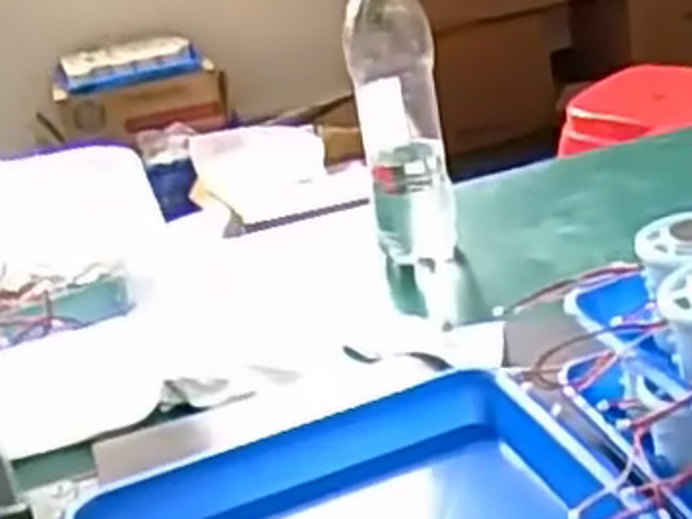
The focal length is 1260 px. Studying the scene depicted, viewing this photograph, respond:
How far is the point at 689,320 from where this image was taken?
21.35 inches

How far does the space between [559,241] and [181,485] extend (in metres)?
0.418

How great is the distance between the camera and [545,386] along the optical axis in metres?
0.675

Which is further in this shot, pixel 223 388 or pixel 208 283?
pixel 208 283

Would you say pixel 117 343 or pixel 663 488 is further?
pixel 117 343

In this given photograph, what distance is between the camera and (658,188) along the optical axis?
1.037m

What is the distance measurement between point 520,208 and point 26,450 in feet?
1.499

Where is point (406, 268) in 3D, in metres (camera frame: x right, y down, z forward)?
(0.046, 0.007, 0.972)

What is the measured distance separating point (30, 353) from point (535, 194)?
43.0 centimetres

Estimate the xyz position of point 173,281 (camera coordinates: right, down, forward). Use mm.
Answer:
(-138, 18, 1030)

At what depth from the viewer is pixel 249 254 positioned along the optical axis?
1087 millimetres

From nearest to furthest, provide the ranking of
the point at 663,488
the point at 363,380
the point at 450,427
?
the point at 663,488 → the point at 450,427 → the point at 363,380

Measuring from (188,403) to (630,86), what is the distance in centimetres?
171.3

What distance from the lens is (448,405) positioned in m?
0.709

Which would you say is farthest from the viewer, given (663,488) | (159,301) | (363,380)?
(159,301)

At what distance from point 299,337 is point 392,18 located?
0.787ft

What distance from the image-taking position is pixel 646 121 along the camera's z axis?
89.41 inches

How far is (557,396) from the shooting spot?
672 millimetres

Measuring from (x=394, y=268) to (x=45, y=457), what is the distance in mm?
316

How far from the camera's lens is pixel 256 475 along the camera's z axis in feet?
2.260

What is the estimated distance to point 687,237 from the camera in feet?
2.011

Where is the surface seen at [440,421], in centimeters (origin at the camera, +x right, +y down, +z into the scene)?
(5.3, 9.0, 70.3)
